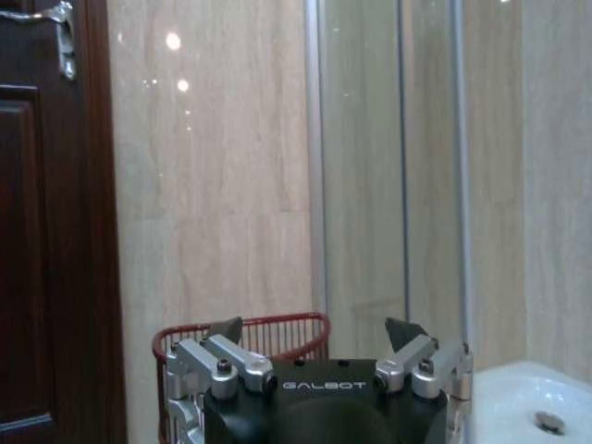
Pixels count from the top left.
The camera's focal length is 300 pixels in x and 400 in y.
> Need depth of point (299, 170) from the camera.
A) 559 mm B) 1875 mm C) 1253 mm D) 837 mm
D
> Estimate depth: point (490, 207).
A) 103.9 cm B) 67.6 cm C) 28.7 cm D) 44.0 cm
A
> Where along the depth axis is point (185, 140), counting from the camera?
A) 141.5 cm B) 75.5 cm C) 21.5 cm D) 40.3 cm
B
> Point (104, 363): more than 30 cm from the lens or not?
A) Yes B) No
A
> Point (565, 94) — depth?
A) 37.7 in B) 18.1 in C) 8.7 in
A
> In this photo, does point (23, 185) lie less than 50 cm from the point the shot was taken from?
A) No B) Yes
A
